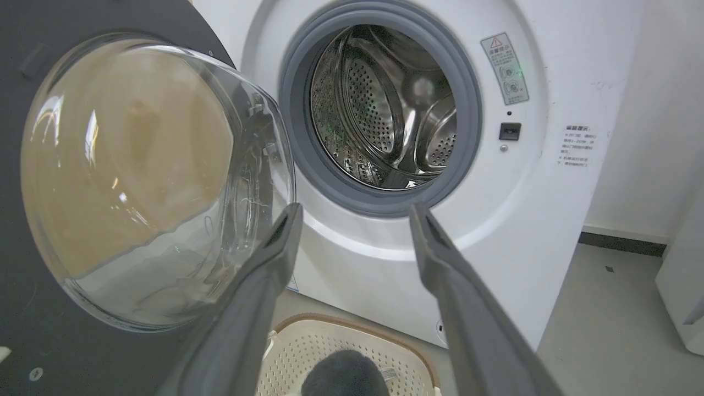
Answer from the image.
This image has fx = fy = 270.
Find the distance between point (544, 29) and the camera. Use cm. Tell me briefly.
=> The depth is 26 centimeters.
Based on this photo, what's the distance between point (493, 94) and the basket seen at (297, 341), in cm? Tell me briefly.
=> 53 centimeters
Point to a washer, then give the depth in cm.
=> (550, 192), 32 centimeters
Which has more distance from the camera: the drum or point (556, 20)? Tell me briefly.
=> The drum is further.
